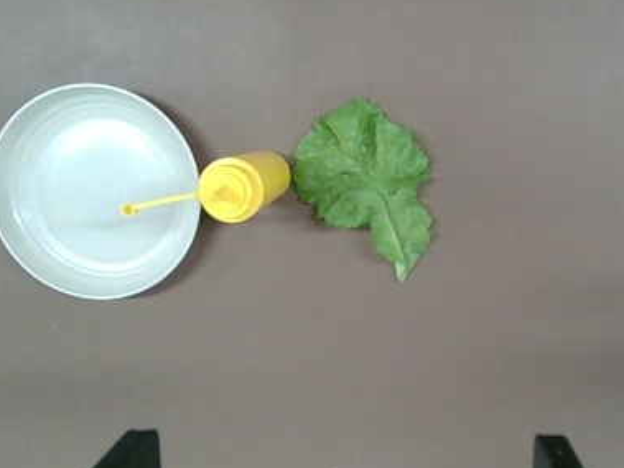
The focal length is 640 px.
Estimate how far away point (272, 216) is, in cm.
60.7
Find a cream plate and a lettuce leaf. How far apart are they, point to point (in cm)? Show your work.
Cream plate: at (88, 147), depth ≈ 59.3 cm
Lettuce leaf: at (363, 165), depth ≈ 58.7 cm
Offset across the image ≈ 25.8 cm
Depth offset = 59.3 − 58.7 = 0.6 cm
Total distance = √(offset across the image² + depth offset²) = √(25.8² + 0.6²) = 25.8 cm
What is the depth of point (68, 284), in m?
0.596
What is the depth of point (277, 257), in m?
0.612
